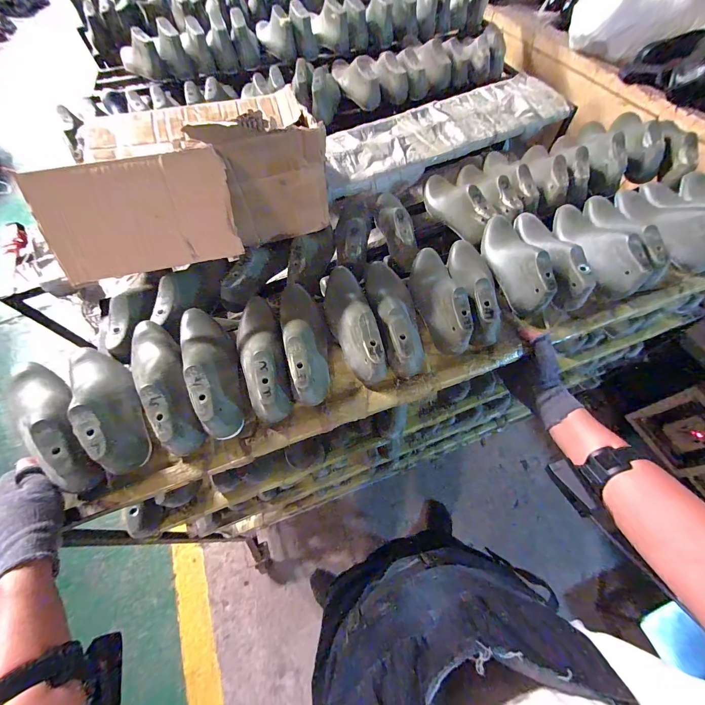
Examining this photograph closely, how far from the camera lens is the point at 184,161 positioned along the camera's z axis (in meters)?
0.44

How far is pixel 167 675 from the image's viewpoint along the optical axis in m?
1.16

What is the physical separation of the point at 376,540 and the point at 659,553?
1.10 meters

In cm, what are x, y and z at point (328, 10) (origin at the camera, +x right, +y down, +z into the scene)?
(-7.9, -112.7, 103.0)

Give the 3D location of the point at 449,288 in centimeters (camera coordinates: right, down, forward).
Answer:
(15.2, -10.0, 48.8)

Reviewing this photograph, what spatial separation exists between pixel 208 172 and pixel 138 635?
5.579 ft

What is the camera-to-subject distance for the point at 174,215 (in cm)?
47.3

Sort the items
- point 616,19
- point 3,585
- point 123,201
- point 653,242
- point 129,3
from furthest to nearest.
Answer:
point 129,3 > point 616,19 > point 653,242 > point 123,201 > point 3,585

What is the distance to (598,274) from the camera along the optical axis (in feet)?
1.85

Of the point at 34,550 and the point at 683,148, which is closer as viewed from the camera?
the point at 34,550

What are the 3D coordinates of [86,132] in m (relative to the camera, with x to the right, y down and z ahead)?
(-0.507, -0.418, 0.594)

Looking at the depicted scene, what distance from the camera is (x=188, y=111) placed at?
2.109ft

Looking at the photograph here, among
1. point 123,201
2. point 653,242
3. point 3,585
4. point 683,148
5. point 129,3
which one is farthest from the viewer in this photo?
point 129,3

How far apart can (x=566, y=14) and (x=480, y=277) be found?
5.097ft

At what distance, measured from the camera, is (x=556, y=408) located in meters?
0.49

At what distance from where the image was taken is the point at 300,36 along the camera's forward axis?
0.99m

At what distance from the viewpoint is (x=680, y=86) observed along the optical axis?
903 mm

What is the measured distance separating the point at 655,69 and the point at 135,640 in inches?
108.45

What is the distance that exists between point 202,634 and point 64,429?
49.87 inches

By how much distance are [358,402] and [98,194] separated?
1.547ft

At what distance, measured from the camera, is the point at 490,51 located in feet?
3.29

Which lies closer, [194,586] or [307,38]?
[307,38]

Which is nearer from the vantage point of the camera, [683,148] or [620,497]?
[620,497]
